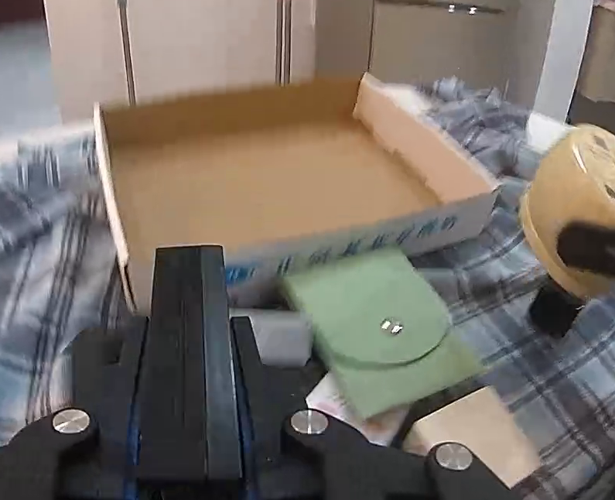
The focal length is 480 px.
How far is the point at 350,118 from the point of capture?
432 millimetres

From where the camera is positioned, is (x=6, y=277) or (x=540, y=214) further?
(x=6, y=277)

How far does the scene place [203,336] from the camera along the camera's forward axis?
9.7cm

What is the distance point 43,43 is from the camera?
292.2 cm

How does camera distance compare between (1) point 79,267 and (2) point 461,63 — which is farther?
(2) point 461,63

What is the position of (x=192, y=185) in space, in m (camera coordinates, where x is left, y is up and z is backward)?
(0.081, 0.046, -0.329)

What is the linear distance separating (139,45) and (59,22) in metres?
0.290

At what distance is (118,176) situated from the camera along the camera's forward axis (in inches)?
12.77

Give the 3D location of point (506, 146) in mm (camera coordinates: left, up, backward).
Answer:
(-174, 82, -376)

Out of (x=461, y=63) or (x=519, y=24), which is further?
(x=519, y=24)

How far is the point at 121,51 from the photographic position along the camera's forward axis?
1.411 metres

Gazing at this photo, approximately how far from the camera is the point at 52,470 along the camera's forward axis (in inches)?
2.28

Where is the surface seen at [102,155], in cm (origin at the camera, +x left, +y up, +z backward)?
(12.8, 5.9, -27.4)

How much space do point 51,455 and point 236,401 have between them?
3.5 cm

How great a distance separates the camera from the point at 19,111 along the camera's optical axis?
2.026m

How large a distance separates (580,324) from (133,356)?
282 millimetres

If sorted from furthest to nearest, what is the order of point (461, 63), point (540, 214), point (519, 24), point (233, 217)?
point (519, 24) → point (461, 63) → point (233, 217) → point (540, 214)

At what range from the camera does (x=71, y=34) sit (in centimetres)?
131.5

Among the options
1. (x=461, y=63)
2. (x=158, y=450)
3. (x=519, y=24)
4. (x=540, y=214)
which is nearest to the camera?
(x=158, y=450)

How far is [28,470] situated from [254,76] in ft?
5.617

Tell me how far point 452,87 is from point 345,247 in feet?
1.142

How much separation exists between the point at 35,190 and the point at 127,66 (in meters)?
1.341

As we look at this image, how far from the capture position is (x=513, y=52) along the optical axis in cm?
134.6
